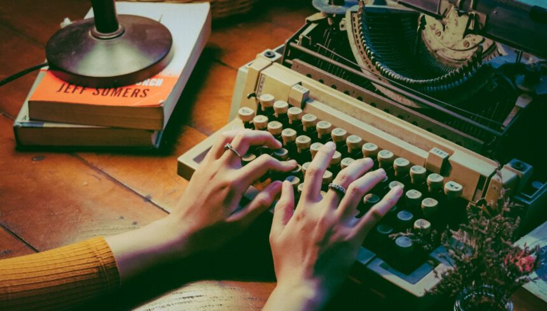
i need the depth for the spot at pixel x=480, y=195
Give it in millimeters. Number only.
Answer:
902
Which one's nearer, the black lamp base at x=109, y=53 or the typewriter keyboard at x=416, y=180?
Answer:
typewriter keyboard
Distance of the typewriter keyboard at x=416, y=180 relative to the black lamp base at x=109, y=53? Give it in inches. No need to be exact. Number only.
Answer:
15
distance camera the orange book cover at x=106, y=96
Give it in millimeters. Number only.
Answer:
1056
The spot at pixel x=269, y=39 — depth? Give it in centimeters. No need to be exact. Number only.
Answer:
128
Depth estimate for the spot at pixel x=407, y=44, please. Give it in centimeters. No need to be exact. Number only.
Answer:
106
